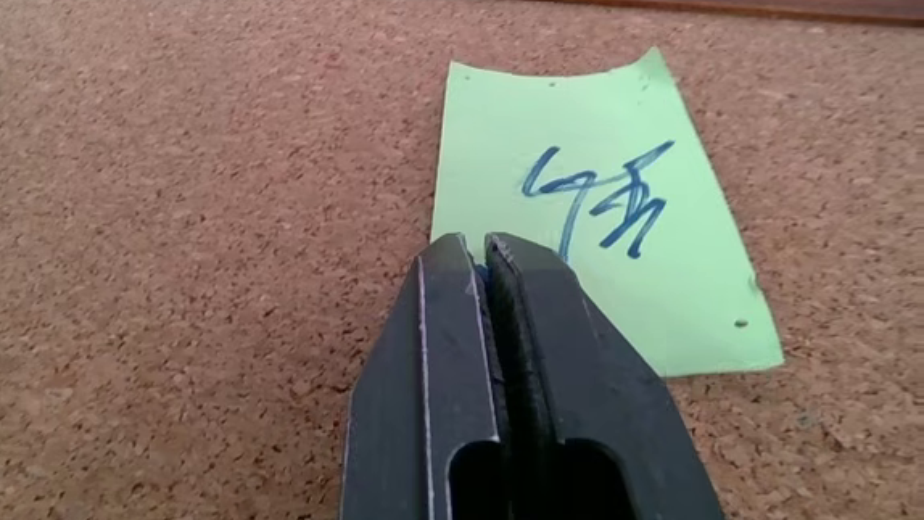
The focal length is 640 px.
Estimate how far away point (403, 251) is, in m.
0.12
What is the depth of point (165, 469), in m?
0.10
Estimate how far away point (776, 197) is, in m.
0.12
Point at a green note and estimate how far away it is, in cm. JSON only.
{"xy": [654, 247], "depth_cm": 11.4}
